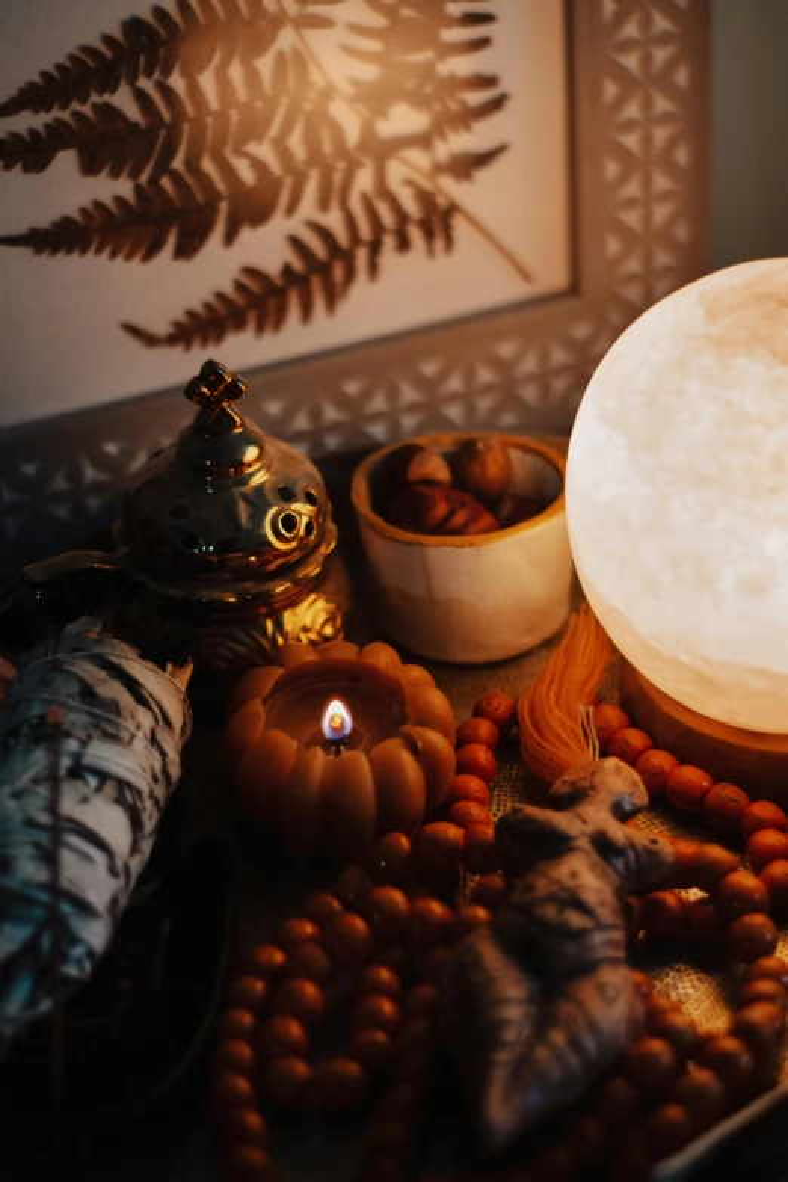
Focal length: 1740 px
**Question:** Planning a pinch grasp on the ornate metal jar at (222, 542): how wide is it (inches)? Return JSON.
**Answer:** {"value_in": 3.9}

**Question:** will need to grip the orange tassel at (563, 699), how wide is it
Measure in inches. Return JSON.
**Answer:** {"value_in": 0.8}

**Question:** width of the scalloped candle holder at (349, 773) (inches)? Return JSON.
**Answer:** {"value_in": 2.7}

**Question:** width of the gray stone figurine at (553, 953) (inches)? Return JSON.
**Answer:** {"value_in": 1.7}

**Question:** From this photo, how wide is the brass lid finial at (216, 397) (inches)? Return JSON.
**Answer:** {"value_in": 0.7}

